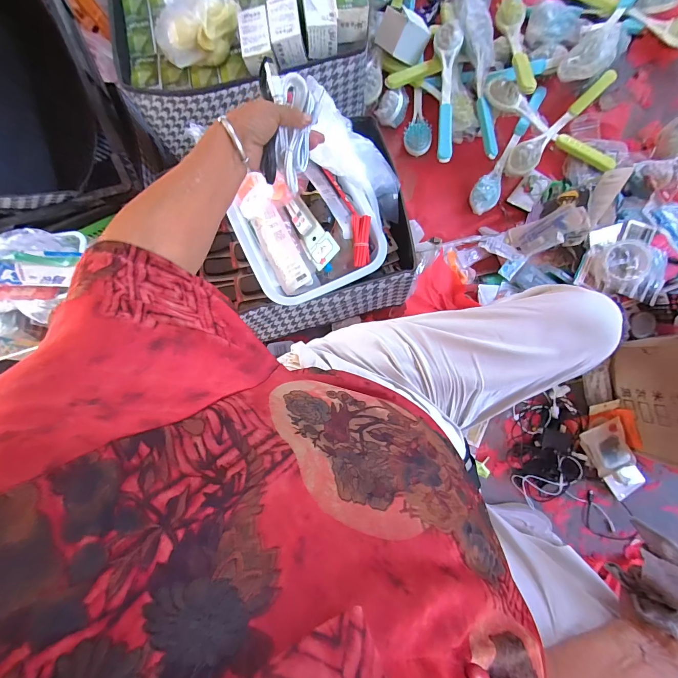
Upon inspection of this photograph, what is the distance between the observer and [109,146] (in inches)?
26.45

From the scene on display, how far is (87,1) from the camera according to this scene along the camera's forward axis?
0.833m

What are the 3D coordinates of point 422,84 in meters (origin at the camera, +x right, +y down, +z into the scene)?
(0.212, -0.648, 0.826)

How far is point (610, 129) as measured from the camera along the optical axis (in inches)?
30.96

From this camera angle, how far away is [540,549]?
1.433 feet

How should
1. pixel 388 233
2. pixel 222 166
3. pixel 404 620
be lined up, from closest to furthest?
1. pixel 404 620
2. pixel 222 166
3. pixel 388 233

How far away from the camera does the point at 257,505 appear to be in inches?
5.49

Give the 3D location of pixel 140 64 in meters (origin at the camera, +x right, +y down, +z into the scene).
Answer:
(-0.360, -0.497, 0.588)

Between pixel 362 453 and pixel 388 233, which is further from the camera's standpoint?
pixel 388 233

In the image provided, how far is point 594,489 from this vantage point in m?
0.774

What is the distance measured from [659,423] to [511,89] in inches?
31.55

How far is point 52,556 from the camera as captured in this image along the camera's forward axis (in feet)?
0.297

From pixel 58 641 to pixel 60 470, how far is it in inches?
1.73

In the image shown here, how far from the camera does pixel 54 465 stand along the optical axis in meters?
0.103

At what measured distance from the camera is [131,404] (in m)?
0.140

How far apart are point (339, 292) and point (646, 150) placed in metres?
0.867

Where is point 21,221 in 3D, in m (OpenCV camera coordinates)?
(-0.652, -0.240, 0.666)

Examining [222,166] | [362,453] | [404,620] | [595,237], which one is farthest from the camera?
[595,237]

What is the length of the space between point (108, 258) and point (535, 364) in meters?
0.433

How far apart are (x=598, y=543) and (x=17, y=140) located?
5.262ft

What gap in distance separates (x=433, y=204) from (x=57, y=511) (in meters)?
0.915

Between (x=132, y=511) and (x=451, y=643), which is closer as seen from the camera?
(x=132, y=511)

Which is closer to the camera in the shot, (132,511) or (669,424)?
(132,511)
